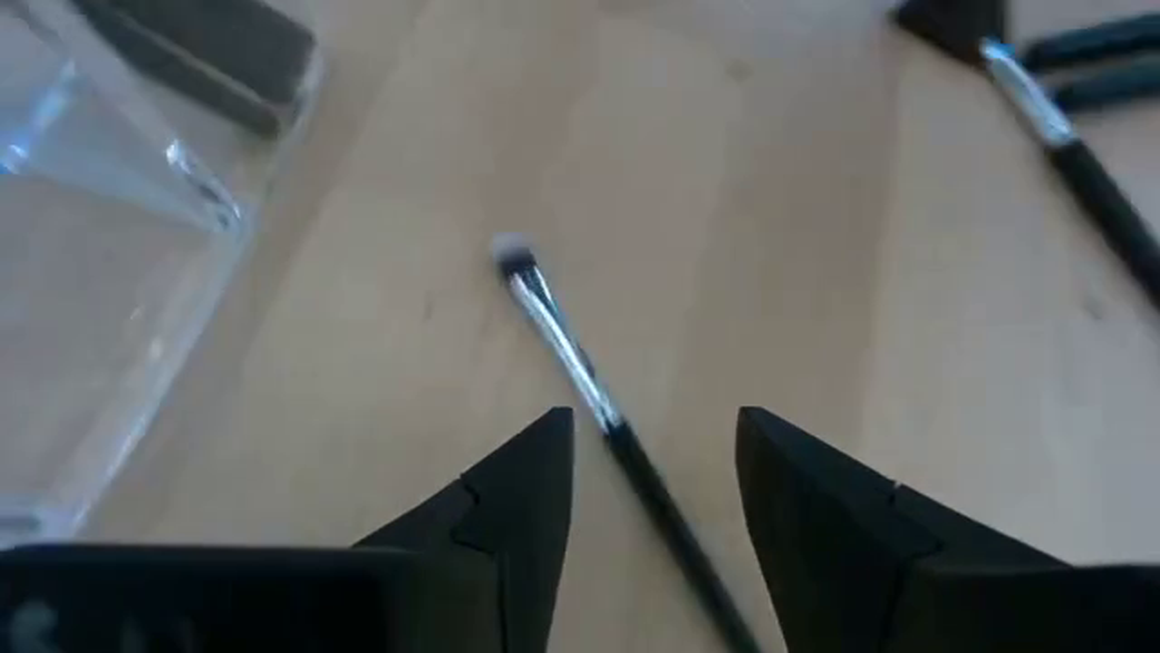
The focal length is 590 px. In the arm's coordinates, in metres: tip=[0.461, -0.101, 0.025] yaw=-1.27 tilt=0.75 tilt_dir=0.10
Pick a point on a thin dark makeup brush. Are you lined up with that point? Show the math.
Thin dark makeup brush: at (566, 356)
Going straight down, the gripper lands at: (607, 460)
Offset right in the picture ≈ -0.010 m
Offset up in the picture ≈ 0.024 m
Picture right, in the arm's axes = (cos(yaw), sin(yaw)) = (cos(-1.27), sin(-1.27)) = (0.296, -0.955)
Picture up, in the arm's axes = (-sin(yaw), cos(yaw)) = (0.955, 0.296)
Move = offset right × picture right + offset up × picture up = -0.010 × (0.296, -0.955) + 0.024 × (0.955, 0.296) = (0.020, 0.017) m
Goal = tip + move = (0.461, -0.101) + (0.020, 0.017) = (0.481, -0.084) m
Distance to move = √(0.020² + 0.017²) = 0.026 m
Lined up (within 0.02 m)? 0.026 ≥ 0.02, so no
